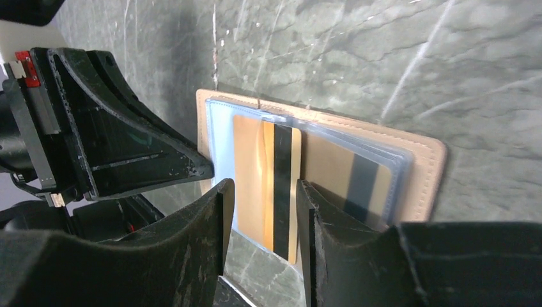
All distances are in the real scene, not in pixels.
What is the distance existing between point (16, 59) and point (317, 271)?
0.664ft

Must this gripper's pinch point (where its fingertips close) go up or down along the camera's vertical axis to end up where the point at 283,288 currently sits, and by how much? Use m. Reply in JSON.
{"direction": "down", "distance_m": 0.078}

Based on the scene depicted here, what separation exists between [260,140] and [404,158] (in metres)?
0.08

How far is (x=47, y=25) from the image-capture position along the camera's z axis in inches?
7.31

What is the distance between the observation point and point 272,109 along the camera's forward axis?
0.16 meters

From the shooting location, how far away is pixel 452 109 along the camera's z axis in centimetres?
10.1

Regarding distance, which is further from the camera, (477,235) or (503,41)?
(503,41)

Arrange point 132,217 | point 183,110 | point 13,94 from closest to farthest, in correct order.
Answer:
point 13,94
point 183,110
point 132,217

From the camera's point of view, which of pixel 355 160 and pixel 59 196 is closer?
pixel 355 160

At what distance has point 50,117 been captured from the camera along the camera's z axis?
16.6cm

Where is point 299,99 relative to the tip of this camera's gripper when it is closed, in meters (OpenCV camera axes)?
(0.018, -0.047, 0.000)

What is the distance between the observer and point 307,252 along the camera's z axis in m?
0.10

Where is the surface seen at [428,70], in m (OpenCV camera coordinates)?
(0.057, -0.031, 0.103)

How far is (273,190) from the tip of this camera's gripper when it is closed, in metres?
0.02

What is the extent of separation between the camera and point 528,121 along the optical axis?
3.42 inches

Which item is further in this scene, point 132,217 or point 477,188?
point 132,217

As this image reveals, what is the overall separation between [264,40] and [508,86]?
0.377 ft

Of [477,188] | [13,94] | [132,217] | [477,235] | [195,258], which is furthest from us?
[132,217]

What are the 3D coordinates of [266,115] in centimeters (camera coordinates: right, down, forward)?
(-0.6, -2.1, 16.1)

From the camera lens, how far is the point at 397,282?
1.35 inches

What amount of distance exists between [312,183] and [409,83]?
6.9 centimetres

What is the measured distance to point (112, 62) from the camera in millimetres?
206

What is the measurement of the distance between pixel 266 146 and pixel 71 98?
12.6cm

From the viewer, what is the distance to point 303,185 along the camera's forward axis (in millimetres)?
131

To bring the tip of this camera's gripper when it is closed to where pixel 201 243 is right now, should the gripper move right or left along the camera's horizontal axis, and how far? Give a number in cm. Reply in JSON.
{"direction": "left", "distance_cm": 1.7}

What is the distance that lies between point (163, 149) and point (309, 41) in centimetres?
12.5

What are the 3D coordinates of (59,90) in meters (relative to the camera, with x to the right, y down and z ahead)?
(-0.132, -0.038, 0.168)
